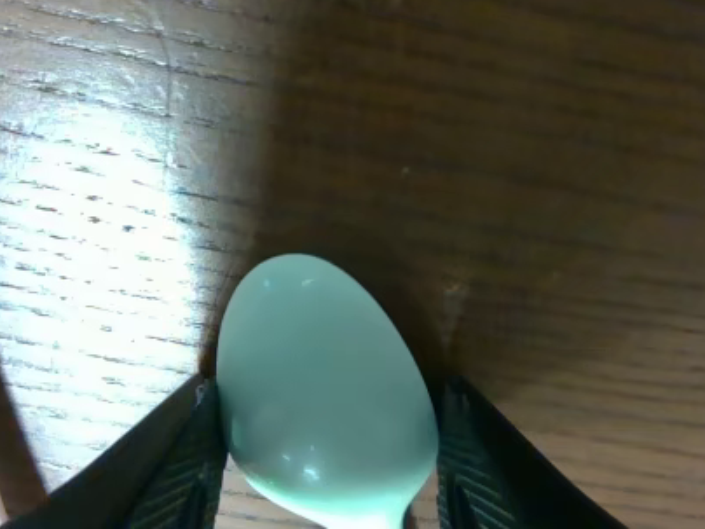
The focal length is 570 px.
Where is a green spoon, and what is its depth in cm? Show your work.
Pixel: (327, 412)
Endpoints: (220, 391), (426, 391)
Apparent size = 426 - 220 = 206 px
Real size: about 3.2 cm
Depth = focal length * real size / apparent size = 570 * 3.2 / 206 = 8.9 cm
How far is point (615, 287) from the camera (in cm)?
8.6
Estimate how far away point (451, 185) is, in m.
0.080
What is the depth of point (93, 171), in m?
0.080
